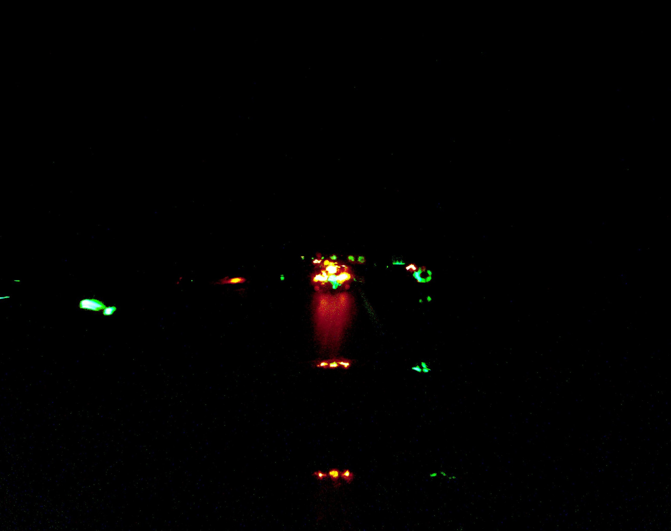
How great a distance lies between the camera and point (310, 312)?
839cm

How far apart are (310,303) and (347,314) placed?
3.10m

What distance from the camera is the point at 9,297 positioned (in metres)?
3.21

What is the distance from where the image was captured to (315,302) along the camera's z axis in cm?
1070

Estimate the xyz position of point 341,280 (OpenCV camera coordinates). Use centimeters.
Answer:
(5, 93, 1447)

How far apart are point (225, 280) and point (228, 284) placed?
40cm

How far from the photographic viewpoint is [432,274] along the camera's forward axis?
18.2 meters

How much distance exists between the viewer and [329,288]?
14411mm

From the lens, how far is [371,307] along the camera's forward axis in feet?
29.0

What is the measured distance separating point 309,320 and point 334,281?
24.6 ft

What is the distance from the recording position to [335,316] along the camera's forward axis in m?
7.51

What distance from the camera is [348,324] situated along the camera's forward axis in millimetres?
6826

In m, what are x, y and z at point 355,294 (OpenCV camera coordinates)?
(0.78, 1.58, 13.10)

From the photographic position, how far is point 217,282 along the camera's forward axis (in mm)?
8388

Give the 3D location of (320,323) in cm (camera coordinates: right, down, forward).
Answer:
(-52, 159, 678)
